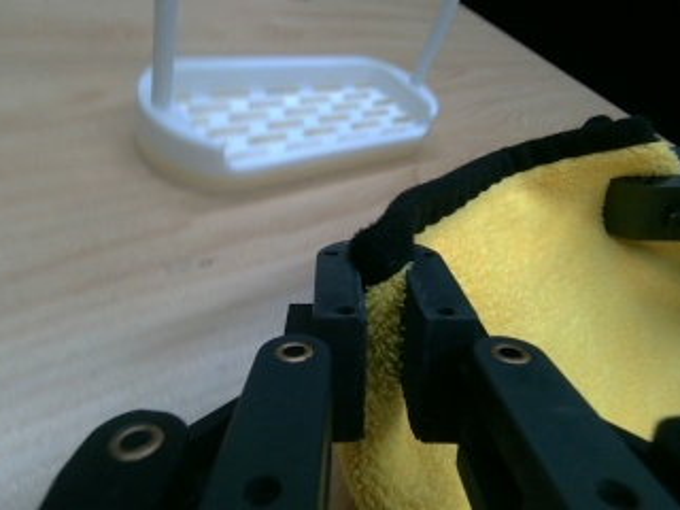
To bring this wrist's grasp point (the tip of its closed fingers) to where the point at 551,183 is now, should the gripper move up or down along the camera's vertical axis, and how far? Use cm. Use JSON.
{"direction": "up", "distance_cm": 3.1}

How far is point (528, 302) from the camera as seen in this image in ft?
0.494

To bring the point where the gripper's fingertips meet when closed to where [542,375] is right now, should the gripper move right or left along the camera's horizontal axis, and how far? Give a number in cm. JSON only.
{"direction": "right", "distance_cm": 2.1}

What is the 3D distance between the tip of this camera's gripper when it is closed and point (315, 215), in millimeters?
98

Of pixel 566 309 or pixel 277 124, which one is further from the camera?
pixel 277 124

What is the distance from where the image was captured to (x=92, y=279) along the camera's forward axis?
0.485ft

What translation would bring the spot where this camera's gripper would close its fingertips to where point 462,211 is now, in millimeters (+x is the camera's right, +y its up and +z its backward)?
(28, 19, -21)

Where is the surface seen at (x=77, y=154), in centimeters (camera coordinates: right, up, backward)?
(-10.7, 4.1, -18.4)

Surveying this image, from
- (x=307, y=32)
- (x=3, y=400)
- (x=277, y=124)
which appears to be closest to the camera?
(x=3, y=400)

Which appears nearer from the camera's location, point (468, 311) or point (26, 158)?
point (468, 311)

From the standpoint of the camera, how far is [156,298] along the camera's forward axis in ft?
0.496

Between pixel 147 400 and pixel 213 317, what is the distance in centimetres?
3.4

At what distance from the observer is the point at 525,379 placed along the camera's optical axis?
6.5cm

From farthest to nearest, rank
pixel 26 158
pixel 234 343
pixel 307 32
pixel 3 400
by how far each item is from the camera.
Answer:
pixel 307 32
pixel 26 158
pixel 234 343
pixel 3 400

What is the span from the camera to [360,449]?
0.090 m

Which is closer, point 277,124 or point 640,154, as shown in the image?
point 640,154

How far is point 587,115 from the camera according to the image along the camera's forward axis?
41.4cm

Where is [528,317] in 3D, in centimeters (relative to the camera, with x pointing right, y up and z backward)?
(6.0, -2.0, -14.9)

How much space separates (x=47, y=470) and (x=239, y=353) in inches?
2.29

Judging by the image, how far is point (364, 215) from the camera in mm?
217

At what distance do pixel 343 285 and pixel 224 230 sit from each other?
0.105 meters

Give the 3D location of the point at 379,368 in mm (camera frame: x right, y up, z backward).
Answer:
(8, -23, -92)

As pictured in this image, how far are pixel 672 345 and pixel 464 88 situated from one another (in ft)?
0.824

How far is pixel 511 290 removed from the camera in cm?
14.5

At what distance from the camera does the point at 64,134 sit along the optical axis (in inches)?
7.44

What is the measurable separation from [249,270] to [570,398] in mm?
129

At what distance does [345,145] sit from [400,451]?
0.159 m
